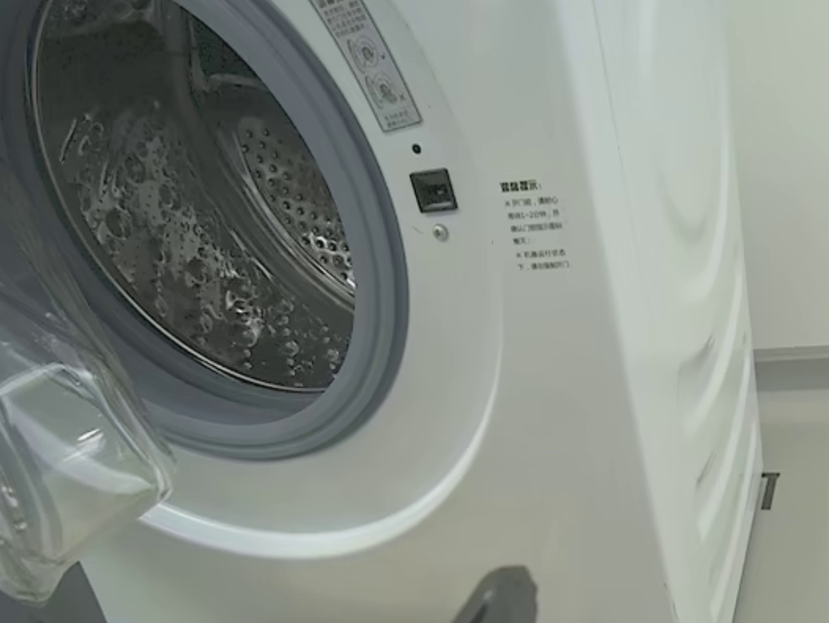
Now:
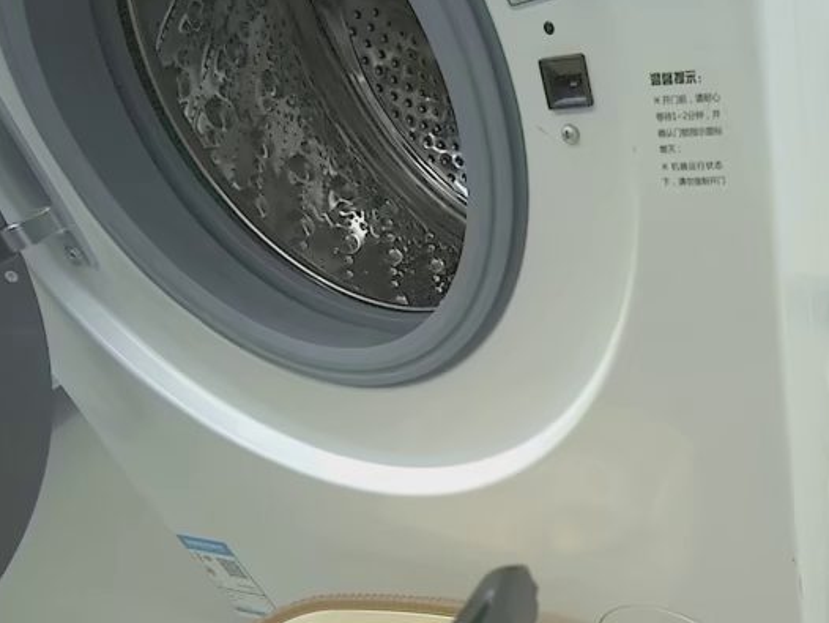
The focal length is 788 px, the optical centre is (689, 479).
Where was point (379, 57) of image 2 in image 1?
[270, 171]
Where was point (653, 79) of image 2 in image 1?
[503, 187]
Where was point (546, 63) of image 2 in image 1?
[415, 176]
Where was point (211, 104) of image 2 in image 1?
[112, 216]
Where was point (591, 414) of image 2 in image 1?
[474, 468]
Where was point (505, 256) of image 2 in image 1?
[390, 337]
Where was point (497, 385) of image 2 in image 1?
[389, 450]
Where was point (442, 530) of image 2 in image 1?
[342, 592]
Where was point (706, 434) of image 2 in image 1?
[576, 478]
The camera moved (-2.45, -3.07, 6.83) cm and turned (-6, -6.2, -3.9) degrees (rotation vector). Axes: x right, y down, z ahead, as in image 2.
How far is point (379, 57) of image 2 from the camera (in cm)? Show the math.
Match in image 1: (270, 171)
Lens distortion: small
Corrected for the turn = (270, 171) rotated by (6, 6.2, 3.9) degrees = (381, 64)
Shift in y = 64 − 57 = 7 px, too small to triangulate
Estimated depth ≈ 66.3 cm
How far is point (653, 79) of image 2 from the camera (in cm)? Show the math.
Match in image 1: (503, 187)
Lens distortion: small
Corrected for the turn = (503, 187) rotated by (6, 6.2, 3.9) degrees = (608, 86)
Shift in x = 608 − 653 = -45 px
Pixels from centre = 608 − 689 = -81 px
Depth = (focal length × move right − pixels from centre × move ahead) ÷ shift = (788 × (-2.45) − (-81) × 6.83) ÷ (-45) = (-1930.6 − (-553.23)) ÷ (-45) = -1377.37 ÷ (-45) = 30.6 cm
